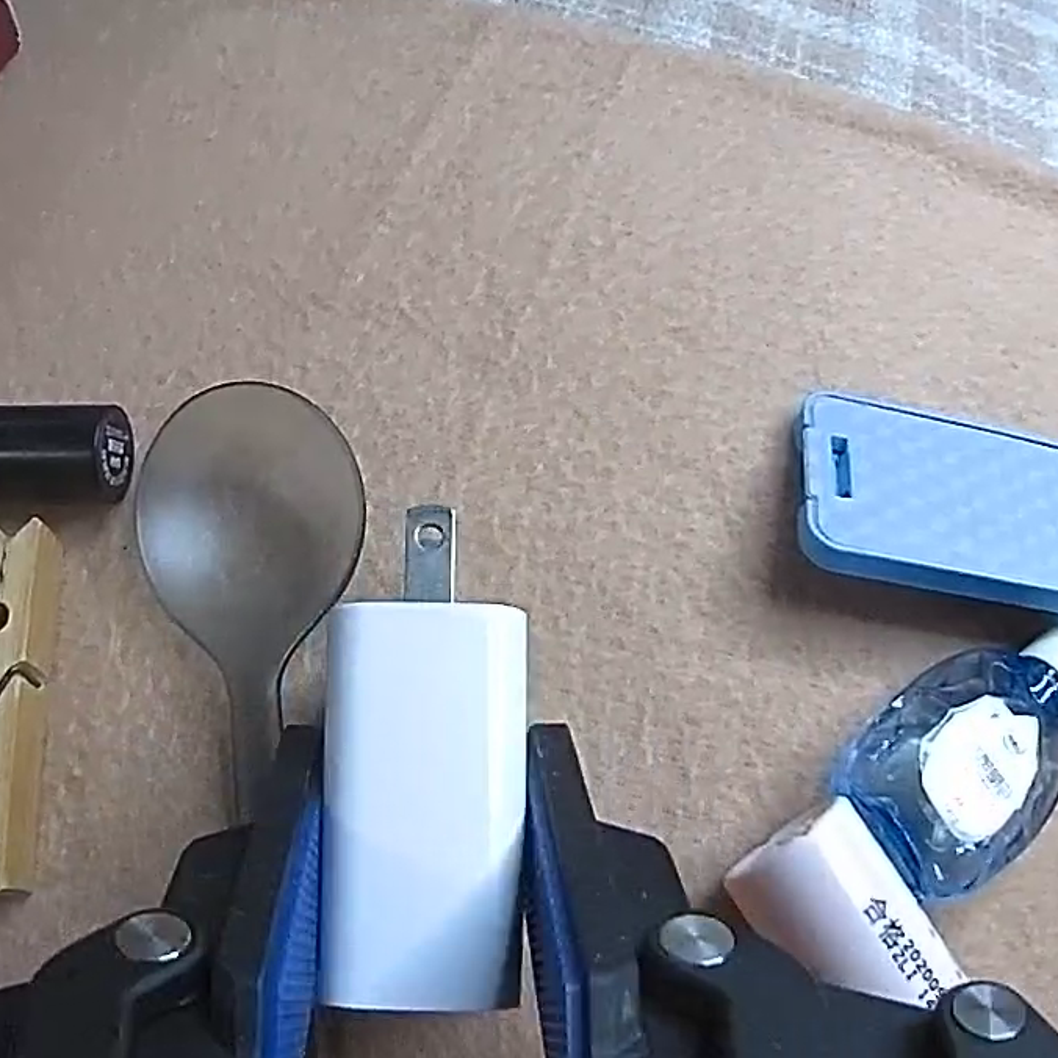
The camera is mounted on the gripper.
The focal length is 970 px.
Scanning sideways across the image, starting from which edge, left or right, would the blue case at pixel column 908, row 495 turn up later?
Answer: left
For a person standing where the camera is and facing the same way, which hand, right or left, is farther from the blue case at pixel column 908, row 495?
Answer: left
